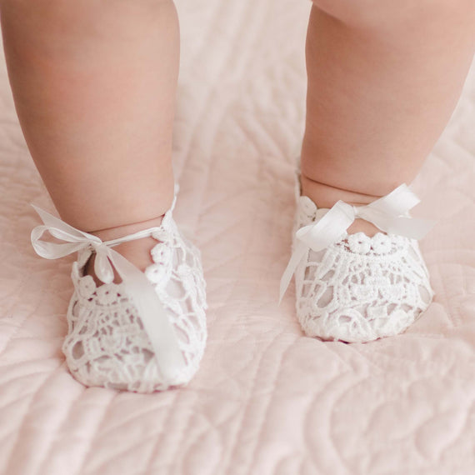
### What's the as-the-crow-flies distance from the white satin bow at x=128, y=277 to the ribbon tail at x=152, y=317? Use mm. A rough figure will do.
20

